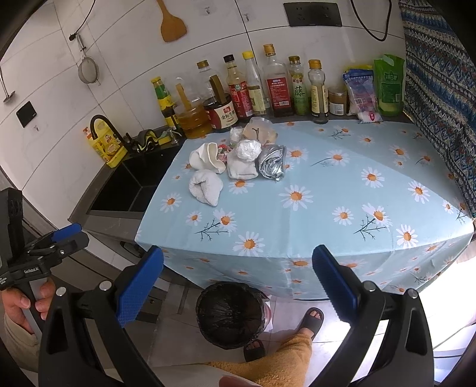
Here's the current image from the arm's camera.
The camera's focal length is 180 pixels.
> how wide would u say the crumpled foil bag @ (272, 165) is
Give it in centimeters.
5.5 centimeters
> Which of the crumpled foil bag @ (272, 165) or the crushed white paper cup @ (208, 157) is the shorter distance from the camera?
the crumpled foil bag
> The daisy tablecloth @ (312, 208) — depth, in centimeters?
31.9 centimeters
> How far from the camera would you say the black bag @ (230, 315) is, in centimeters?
62.2 centimeters
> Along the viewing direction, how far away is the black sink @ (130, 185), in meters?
0.817 meters
